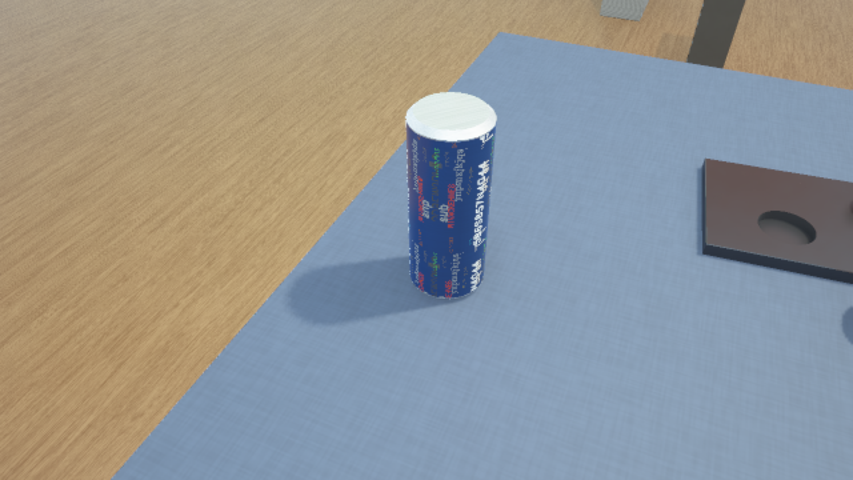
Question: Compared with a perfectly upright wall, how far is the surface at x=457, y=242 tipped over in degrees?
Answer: Around 0 deg.

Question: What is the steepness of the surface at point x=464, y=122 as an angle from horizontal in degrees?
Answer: Around 1 deg.

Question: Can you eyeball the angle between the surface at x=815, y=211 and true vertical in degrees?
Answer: Around 90 deg.

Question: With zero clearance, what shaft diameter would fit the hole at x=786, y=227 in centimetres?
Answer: Around 4cm.

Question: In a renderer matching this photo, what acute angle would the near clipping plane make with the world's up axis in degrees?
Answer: Around 41 deg.

